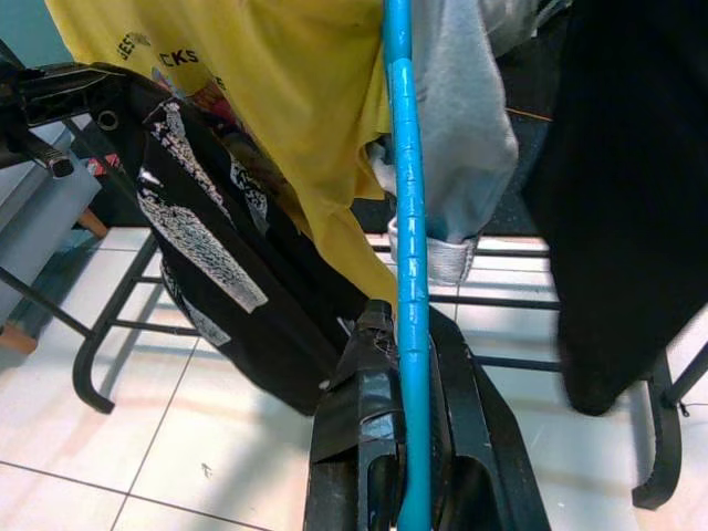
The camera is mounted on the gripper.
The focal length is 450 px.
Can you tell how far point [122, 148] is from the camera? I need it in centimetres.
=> Somewhere near 31.1 cm.
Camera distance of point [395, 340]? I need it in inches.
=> Roughly 3.2 in.
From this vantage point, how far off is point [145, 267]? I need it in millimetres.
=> Looks like 1059 mm.
